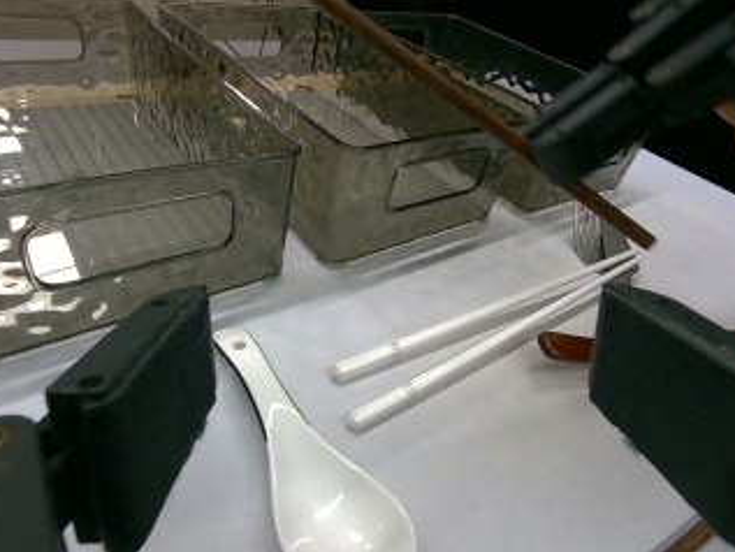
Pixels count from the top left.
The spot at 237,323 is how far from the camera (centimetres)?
24.7
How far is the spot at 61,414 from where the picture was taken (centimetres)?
6.1
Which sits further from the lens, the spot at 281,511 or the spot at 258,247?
spot at 258,247
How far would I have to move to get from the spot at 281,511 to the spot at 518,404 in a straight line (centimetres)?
12.5
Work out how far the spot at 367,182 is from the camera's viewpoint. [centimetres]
26.5
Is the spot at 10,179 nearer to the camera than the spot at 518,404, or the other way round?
spot at 518,404
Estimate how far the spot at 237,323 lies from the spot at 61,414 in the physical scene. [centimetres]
18.8
